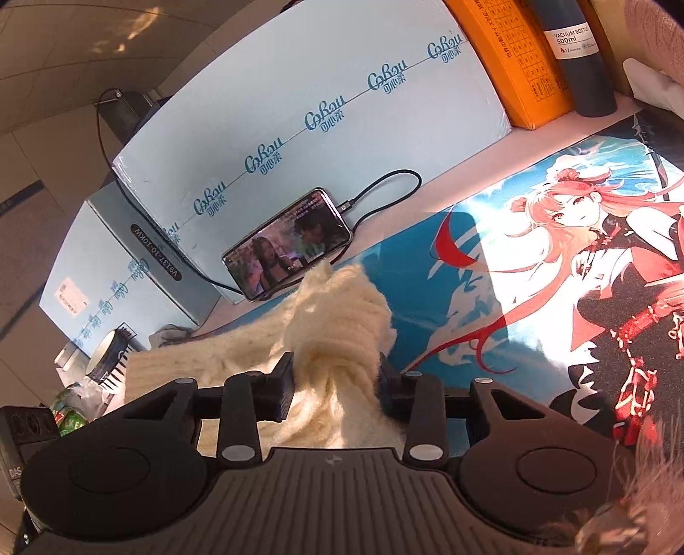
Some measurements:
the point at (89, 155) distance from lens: 83 in
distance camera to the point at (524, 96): 11 in
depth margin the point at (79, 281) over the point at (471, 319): 11 in
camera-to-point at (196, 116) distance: 12 in
